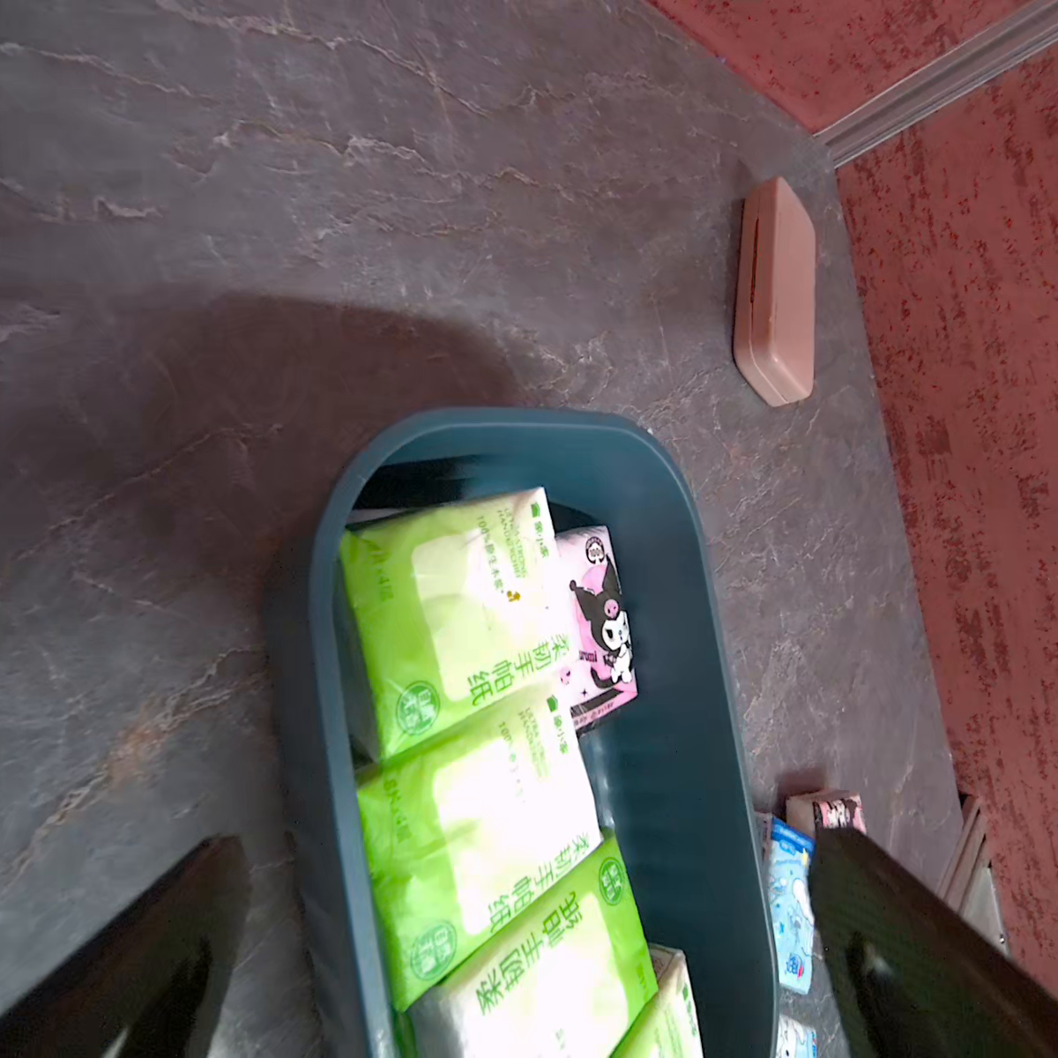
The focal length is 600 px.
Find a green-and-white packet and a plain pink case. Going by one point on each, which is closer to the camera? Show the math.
Green-and-white packet: at (551, 989), depth ≈ 16.3 cm
Plain pink case: at (780, 248), depth ≈ 43.8 cm
Comparison: 16.3 < 43.8
Closer: green-and-white packet
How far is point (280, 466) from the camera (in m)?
0.194
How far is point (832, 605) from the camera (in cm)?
48.9
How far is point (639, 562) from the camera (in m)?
0.254
